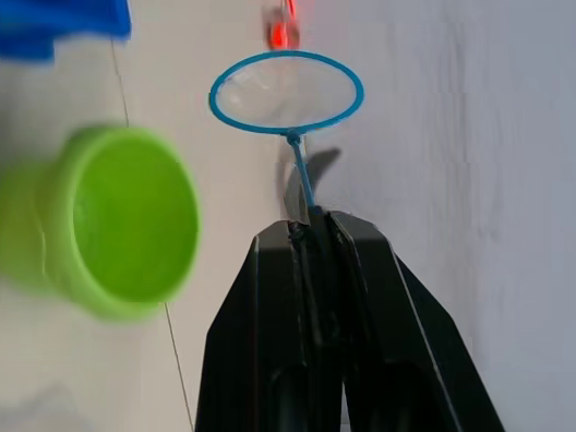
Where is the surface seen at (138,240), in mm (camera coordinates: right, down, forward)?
(-95, 16, 269)

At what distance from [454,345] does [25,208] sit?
0.669 ft

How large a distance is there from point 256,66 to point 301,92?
1.01 inches

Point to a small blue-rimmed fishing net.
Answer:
[286,91]

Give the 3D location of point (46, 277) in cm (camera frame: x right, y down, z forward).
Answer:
(-11.4, 2.9, 19.9)

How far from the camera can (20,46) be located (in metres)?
0.231

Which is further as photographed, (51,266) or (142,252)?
(142,252)

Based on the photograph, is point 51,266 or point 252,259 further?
point 51,266

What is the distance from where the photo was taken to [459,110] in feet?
2.074

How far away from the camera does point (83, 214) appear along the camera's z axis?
0.865ft

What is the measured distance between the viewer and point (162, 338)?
1.088 feet

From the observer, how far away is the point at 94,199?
26.7cm

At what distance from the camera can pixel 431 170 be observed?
67.1 centimetres

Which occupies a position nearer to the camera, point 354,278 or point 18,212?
point 354,278

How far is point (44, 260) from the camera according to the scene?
0.195m

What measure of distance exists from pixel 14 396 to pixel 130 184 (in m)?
0.134

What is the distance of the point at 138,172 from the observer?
0.261 m

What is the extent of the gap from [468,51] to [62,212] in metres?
0.599
